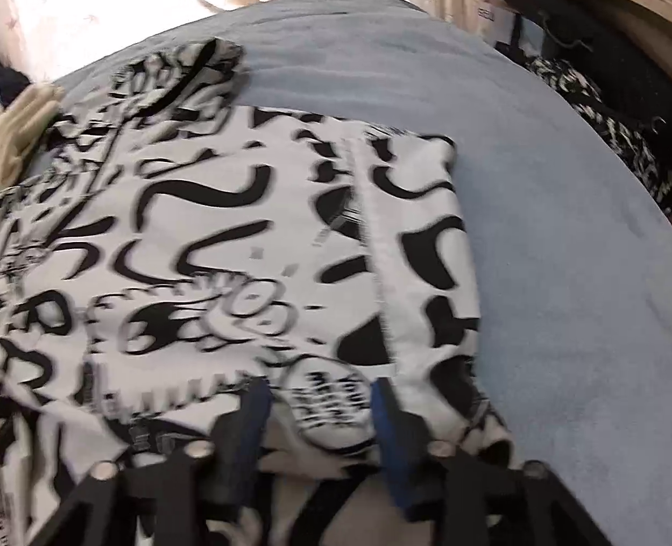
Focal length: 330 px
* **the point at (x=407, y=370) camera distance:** 123 millimetres
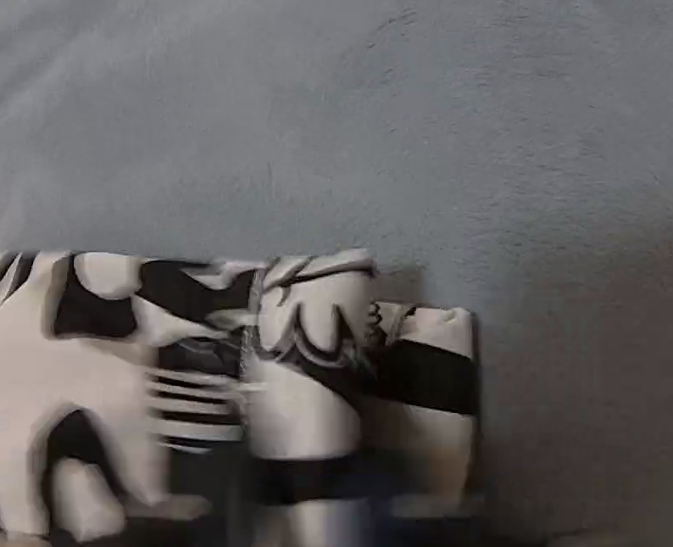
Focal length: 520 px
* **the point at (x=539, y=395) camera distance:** 123 millimetres
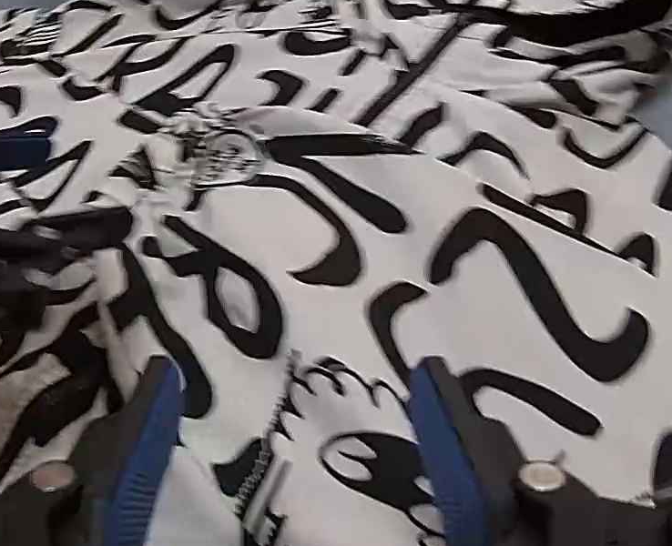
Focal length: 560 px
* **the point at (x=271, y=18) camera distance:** 418 millimetres
